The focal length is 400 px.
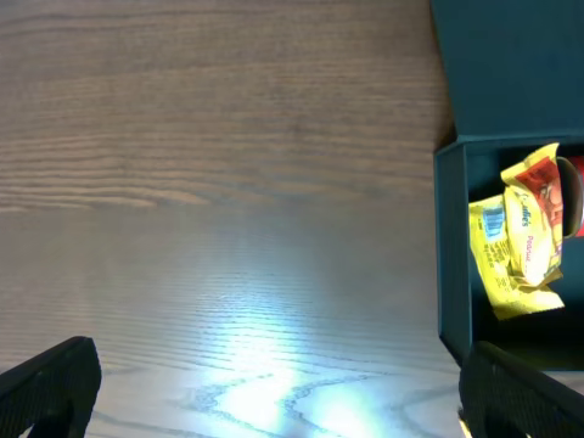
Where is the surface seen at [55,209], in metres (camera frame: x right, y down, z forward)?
(-0.269, -0.010, 0.435)

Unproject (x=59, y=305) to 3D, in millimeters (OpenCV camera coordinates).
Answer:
(-268, 100, 441)

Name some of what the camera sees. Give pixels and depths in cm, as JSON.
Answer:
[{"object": "container", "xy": [450, 268], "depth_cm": 35.3}]

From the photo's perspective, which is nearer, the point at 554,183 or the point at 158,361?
the point at 554,183

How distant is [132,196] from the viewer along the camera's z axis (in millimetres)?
424

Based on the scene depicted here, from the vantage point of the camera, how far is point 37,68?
430mm

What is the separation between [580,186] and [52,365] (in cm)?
35.5

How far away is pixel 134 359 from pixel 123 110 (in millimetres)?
276

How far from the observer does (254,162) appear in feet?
1.334

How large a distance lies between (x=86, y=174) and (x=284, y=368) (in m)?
0.301

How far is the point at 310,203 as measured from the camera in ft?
1.321

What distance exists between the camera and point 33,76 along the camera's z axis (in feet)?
1.413

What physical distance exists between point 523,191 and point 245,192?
0.815 feet

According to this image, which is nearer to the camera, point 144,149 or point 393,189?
point 393,189

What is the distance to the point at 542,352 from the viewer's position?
33.8cm

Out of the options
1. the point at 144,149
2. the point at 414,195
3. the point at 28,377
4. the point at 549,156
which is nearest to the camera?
the point at 28,377

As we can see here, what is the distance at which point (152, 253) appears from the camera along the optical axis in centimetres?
42.4

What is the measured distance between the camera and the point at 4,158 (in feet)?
1.443
